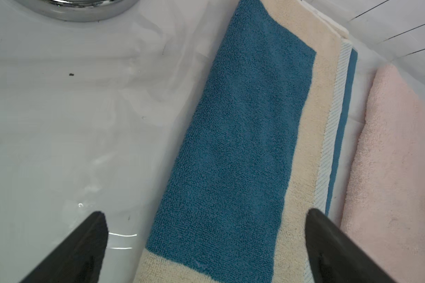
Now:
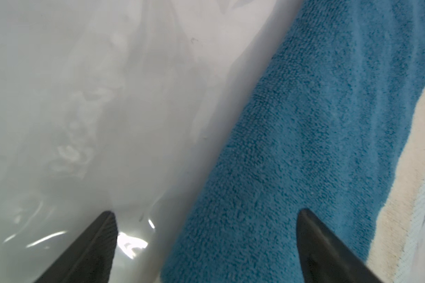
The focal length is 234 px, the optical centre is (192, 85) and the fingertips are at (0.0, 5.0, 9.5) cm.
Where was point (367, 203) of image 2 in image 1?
[271, 188]
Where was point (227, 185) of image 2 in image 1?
[172, 190]
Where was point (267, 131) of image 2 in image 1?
[190, 157]
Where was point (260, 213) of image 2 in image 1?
[193, 202]
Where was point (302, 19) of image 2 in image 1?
[203, 94]
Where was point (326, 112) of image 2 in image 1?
[223, 140]
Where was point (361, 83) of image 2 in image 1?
[247, 118]
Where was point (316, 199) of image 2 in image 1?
[231, 190]
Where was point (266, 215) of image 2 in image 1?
[197, 203]
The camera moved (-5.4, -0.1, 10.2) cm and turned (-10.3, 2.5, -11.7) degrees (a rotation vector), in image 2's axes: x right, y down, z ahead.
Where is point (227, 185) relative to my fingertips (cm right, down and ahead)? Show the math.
In image 1: (172, 190)
Lens distortion: small
Corrected for the turn = (172, 190) rotated by (10.3, -2.5, 11.7) degrees = (148, 137)
Shift in x = 148 - 227 = -79 px
Pixels from centre = 148 - 192 = -44 px
Depth = (focal length · move right - pixels from centre · move ahead) / shift = (234 · (-5.4) - (-44) · 10.2) / (-79) = (-1263.6 - (-448.8)) / (-79) = -814.8 / (-79) = 10.3 cm
Right of the camera ≈ 1.5 cm
Down from the camera ≈ 4.1 cm
Offset = (right, down, depth) - fingertips = (1.5, 4.1, 10.3) - (0.0, 5.0, 9.5) = (1.5, -0.9, 0.8) cm
Would the fingertips close on that exact spot? maybe
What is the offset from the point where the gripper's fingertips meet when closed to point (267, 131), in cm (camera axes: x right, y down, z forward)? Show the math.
In image 1: (190, 157)
Lens distortion: small
Corrected for the turn = (190, 157) rotated by (10.3, -2.5, 11.7) degrees = (170, 110)
Shift in x = 170 - 267 = -97 px
Pixels from centre = 170 - 192 = -22 px
Depth = (focal length · move right - pixels from centre · move ahead) / shift = (234 · (-5.4) - (-22) · 10.2) / (-97) = (-1263.6 - (-224.4)) / (-97) = -1039.2 / (-97) = 10.7 cm
Right of the camera ≈ 3.4 cm
Down from the camera ≈ 1.9 cm
Offset = (right, down, depth) - fingertips = (3.4, 1.9, 10.7) - (0.0, 5.0, 9.5) = (3.4, -3.1, 1.2) cm
Would the fingertips close on that exact spot? no
